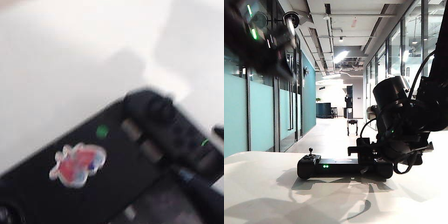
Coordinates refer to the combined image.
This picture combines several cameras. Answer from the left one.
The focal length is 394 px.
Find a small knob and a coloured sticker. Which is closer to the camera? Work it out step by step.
Small knob: at (4, 213), depth ≈ 28.9 cm
Coloured sticker: at (78, 163), depth ≈ 33.0 cm
Comparison: 28.9 < 33.0
Closer to the camera: small knob
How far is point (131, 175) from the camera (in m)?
0.334
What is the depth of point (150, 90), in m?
0.373
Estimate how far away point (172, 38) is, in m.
0.460
